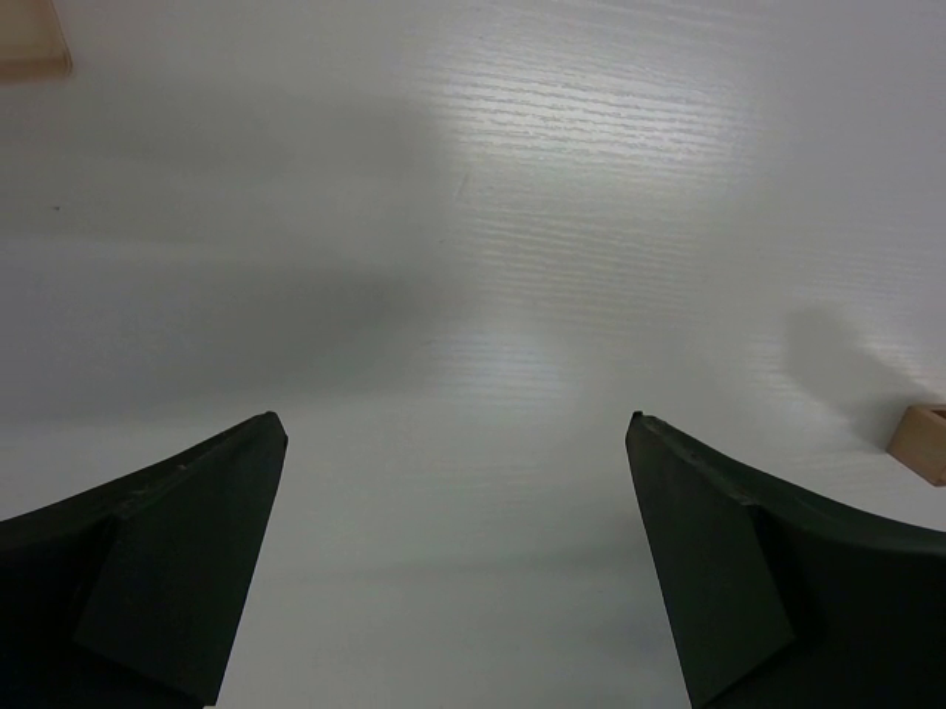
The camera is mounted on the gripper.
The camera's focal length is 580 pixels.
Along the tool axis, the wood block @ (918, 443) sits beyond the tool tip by 6.9 cm.
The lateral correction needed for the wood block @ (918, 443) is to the right.
